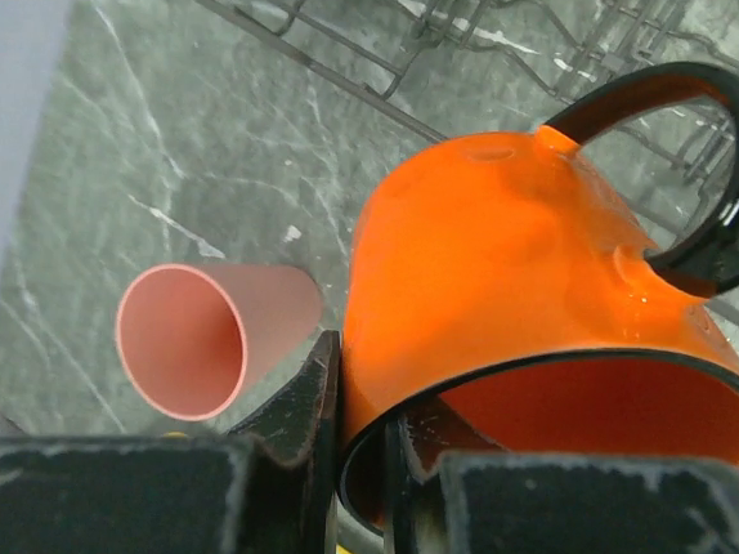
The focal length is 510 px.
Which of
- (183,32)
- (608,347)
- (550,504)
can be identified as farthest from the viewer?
(183,32)

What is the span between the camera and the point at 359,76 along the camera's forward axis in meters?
0.355

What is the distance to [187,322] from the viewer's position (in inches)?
12.98

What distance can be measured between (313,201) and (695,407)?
303mm

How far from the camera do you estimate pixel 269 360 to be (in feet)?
0.985

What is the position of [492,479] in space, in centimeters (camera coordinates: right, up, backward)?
(0.9, -1.5, -3.6)

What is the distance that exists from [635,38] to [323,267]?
9.82 inches

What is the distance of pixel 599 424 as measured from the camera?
0.426ft

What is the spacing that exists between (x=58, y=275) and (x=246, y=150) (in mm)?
233

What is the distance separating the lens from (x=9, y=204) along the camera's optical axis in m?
0.469

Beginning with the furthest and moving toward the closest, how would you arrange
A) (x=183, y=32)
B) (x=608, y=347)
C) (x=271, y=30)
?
(x=183, y=32) → (x=271, y=30) → (x=608, y=347)

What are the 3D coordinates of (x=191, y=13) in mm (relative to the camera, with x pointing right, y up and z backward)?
(-139, 205, -391)

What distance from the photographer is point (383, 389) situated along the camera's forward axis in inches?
3.69

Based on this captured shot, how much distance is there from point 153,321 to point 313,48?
0.220 m

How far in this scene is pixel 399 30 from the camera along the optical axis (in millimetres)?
342

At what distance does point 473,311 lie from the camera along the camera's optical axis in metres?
0.091

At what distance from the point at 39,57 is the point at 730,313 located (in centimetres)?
55.6

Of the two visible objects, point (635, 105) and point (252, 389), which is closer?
point (635, 105)

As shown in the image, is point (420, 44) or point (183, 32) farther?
point (183, 32)

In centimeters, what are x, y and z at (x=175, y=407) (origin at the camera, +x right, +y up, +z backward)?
(-11.1, -7.5, -28.6)

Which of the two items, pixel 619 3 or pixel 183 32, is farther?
pixel 183 32

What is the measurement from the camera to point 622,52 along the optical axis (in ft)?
0.990

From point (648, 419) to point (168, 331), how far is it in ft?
0.902
